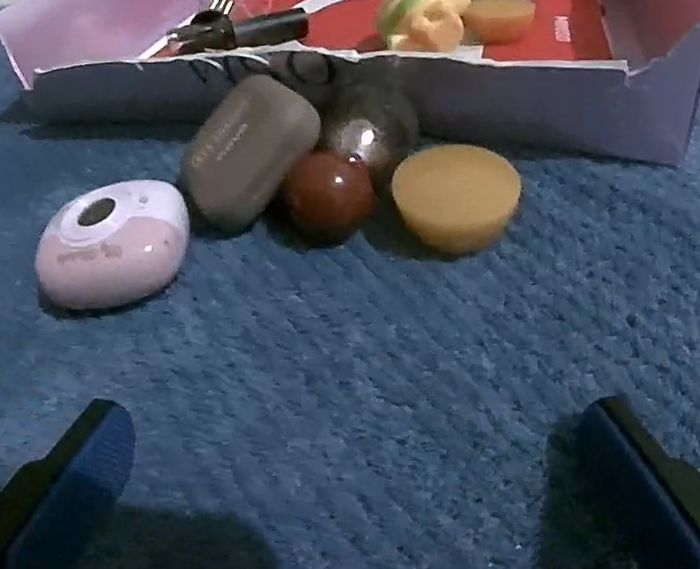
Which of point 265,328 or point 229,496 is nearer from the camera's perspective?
point 229,496

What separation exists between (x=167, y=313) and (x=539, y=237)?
114 millimetres

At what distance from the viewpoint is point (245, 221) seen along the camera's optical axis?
16.8 cm

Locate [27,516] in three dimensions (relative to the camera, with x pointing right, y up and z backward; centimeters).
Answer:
(-4.9, -3.6, -6.7)

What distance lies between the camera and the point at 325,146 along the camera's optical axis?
0.165m

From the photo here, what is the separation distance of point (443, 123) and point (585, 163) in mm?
54

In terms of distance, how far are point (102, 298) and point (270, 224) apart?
0.195 feet

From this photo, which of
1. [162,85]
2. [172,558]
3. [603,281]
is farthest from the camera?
[162,85]

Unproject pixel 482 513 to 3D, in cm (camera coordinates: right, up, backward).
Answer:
(2.8, -4.9, -10.6)

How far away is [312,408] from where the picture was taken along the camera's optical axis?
0.129 m

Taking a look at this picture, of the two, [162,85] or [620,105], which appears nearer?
[620,105]

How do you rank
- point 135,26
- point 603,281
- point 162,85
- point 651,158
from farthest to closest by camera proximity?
point 135,26 > point 162,85 > point 651,158 > point 603,281

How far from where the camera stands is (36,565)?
2.55 inches

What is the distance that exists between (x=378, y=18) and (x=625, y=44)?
0.128 meters

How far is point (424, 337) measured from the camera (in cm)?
13.9

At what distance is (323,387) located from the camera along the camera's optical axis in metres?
0.133

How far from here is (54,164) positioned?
228 millimetres

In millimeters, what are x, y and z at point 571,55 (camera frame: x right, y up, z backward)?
(108, 110, -229)

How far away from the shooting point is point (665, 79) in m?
0.142

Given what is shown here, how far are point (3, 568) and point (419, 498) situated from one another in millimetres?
83

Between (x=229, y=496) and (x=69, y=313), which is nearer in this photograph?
(x=229, y=496)

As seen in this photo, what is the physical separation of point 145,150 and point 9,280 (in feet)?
0.273

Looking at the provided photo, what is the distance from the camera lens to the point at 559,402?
0.120 m
